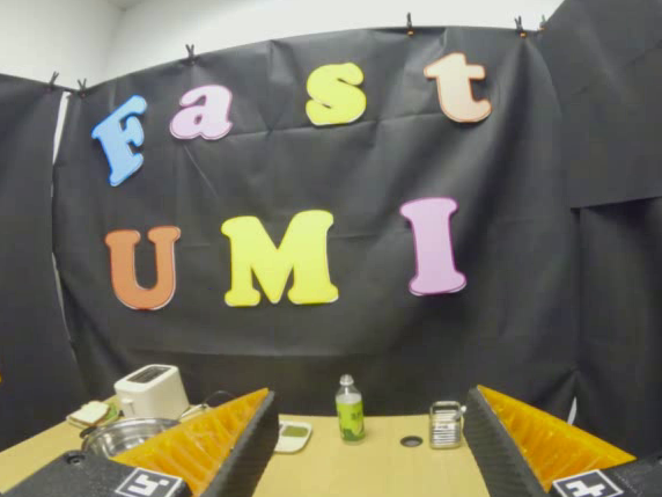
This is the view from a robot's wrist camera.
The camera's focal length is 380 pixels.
The picture puts point column 251, row 209 at a depth of 45.5 inches.
The direct distance between point column 107, row 134 and point column 425, row 313 works out to 55.6 inches.
In this image, the depth of point column 300, row 246 is roughly 44.0 inches.
The distance from the camera to point column 277, row 132 comes out to 46.0 inches.
From the viewpoint of this photo, point column 107, row 134 is 49.3 inches away.
The straight-line distance between point column 251, row 209 and point column 300, row 246 is 8.3 inches.
The estimated depth of point column 299, row 409 from the camera is 42.3 inches.
From where the picture was taken, point column 425, row 313 is about 40.5 inches away.
